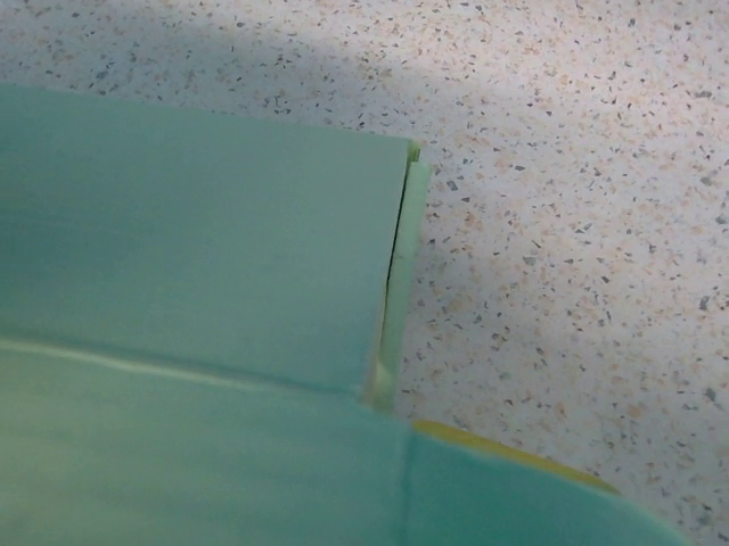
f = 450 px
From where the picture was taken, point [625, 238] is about 16.4 cm away.
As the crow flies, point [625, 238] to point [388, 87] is 11.1 cm.
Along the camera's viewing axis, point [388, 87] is 18.7 cm out.
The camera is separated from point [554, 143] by 17.8 cm.
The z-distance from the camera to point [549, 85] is 18.9 cm.
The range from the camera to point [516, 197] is 16.9 cm.
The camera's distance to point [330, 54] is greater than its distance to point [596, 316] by 3.9 cm.
